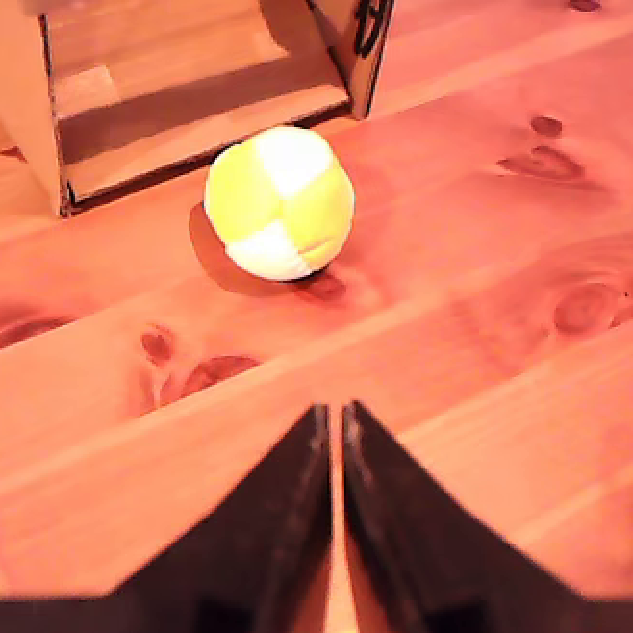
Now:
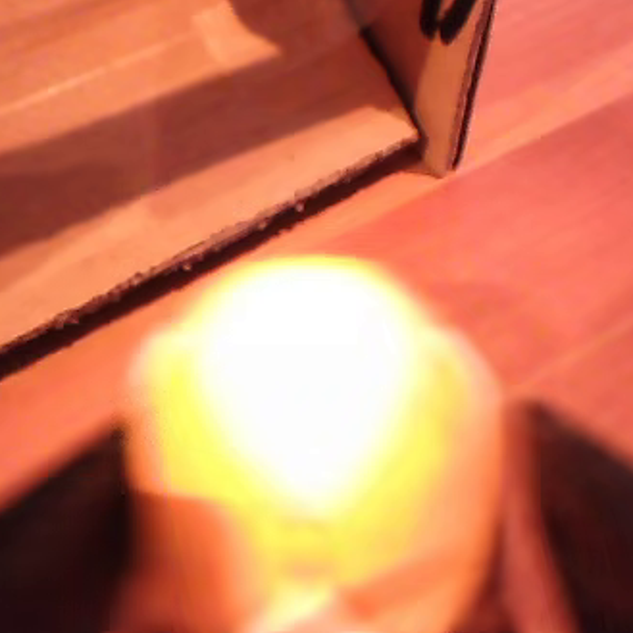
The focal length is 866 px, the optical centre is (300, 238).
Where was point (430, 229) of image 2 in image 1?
[350, 142]
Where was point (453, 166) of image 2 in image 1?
[364, 116]
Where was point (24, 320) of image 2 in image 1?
[176, 155]
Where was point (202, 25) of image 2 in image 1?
[256, 39]
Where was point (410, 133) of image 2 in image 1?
[346, 98]
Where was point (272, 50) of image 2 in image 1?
[285, 53]
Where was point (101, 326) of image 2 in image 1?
[202, 166]
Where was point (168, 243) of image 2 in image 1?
[235, 133]
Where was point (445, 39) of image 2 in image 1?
[363, 56]
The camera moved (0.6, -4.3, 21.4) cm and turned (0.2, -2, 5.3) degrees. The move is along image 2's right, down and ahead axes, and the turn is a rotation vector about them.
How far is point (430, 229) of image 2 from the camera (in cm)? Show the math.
Same point in image 1: (350, 142)
Lens distortion: small
With the camera's turn undone = (350, 142) rotated by (-0.2, 2, -5.3) degrees = (371, 139)
Parallax in y = 139 − 229 = -90 px
Pixels from centre = 139 − 238 = -99 px
Depth = (focal length × move down − pixels from centre × move ahead) / parallax = (866 × (-4.3) − (-99) × 21.4) / (-90) = (-3723.8 − (-2118.6)) / (-90) = -1605.2 / (-90) = 17.8 cm
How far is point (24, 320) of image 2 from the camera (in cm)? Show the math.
Same point in image 1: (176, 155)
Lens distortion: small
With the camera's turn undone = (176, 155) rotated by (-0.2, 2, -5.3) degrees = (200, 169)
Parallax in x = 200 − 24 = 176 px
Pixels from centre = 200 − 300 = -100 px
Depth = (focal length × move right − pixels from centre × move ahead) / parallax = (866 × 0.6 − (-100) × 21.4) / 176 = (519.6 − (-2140)) / 176 = 2659.6 / 176 = 15.1 cm
